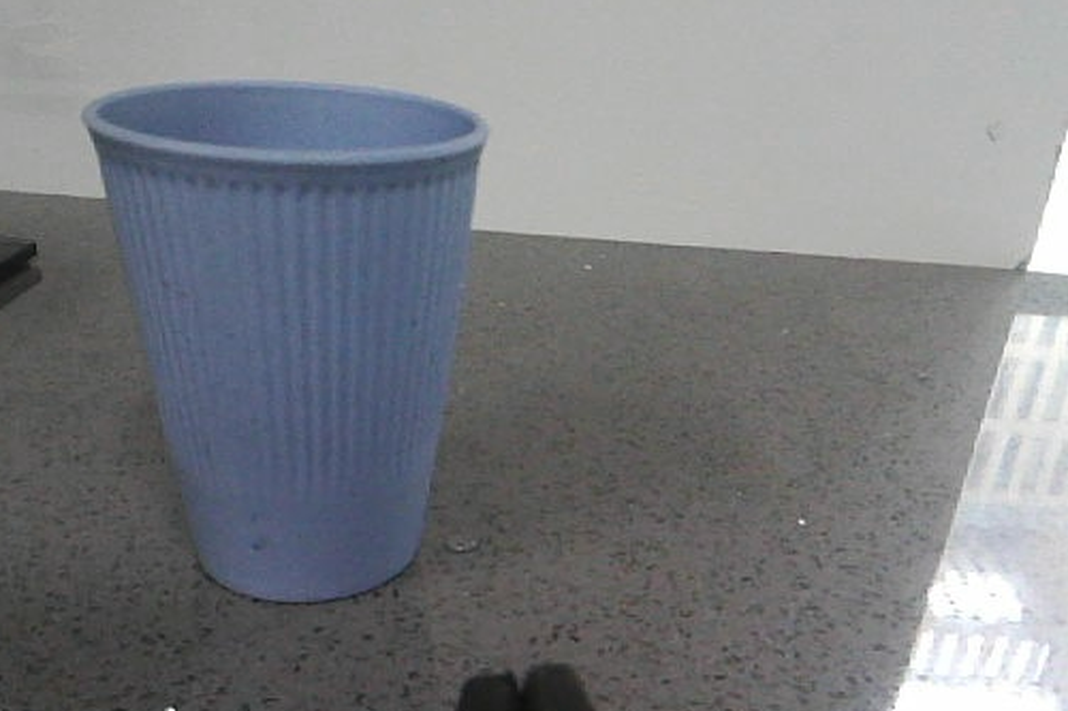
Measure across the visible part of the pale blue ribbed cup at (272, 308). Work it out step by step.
Physical span ≈ 12.3 cm
Edge pixels: (255, 593), (287, 84)
Span in the image = √((287 − 255)² + (593 − 84)²) = 510 px
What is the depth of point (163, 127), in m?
0.238
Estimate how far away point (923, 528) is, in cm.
30.4
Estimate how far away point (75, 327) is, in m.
0.397
